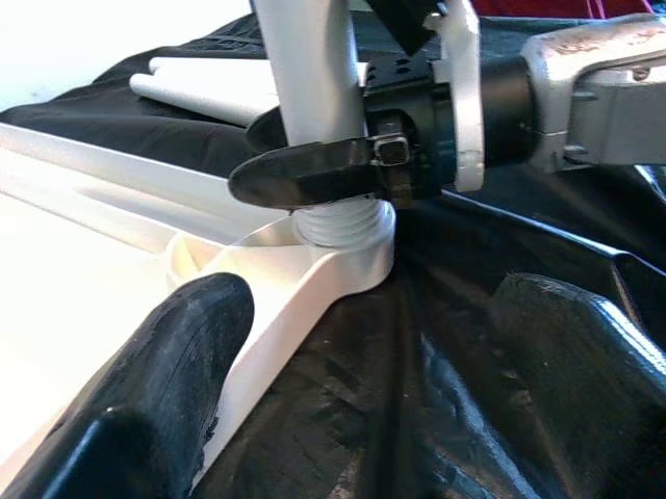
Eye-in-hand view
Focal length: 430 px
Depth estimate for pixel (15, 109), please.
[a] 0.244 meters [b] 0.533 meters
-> b
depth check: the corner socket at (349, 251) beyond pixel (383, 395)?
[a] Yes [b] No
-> a
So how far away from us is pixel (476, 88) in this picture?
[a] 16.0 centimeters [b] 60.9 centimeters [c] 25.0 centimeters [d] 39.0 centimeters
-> a
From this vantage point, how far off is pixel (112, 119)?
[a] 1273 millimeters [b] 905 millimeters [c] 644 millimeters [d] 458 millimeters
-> d
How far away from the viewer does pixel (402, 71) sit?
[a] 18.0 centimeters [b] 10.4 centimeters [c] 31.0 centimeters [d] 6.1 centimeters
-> a
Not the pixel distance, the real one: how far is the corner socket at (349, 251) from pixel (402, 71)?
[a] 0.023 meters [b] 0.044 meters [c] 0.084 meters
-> c
